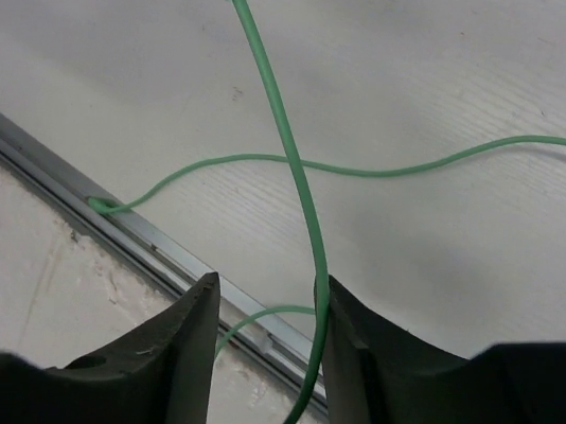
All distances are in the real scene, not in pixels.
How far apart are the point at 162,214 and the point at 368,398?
0.260 m

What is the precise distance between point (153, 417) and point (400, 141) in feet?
0.689

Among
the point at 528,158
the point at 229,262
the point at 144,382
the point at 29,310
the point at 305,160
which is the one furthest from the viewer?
the point at 29,310

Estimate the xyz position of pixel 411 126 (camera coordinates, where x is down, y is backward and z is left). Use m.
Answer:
(-0.048, -0.237, -0.072)

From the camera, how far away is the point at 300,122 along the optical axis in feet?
0.859

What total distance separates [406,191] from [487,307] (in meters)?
0.076

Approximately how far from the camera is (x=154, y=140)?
0.306 meters

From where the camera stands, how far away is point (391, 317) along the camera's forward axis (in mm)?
244

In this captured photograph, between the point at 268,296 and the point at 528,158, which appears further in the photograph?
the point at 268,296

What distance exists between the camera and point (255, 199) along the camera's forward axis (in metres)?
0.275

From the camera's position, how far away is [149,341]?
0.280 feet

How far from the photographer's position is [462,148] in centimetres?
22.7

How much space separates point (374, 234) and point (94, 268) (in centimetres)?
21.9

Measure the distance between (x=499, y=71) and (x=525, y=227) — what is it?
0.082 meters

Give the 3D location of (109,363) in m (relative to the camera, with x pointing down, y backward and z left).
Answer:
(0.026, -0.071, 0.030)

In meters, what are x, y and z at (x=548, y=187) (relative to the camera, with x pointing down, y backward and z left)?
(-0.013, -0.212, -0.134)

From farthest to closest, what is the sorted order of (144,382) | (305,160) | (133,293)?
1. (133,293)
2. (305,160)
3. (144,382)

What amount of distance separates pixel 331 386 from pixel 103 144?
28.5 cm

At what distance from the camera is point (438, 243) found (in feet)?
0.764

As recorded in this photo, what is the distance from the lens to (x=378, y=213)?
24.5 centimetres

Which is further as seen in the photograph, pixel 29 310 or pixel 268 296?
pixel 29 310

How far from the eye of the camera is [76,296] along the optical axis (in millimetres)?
332

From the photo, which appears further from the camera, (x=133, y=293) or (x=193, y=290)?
(x=133, y=293)
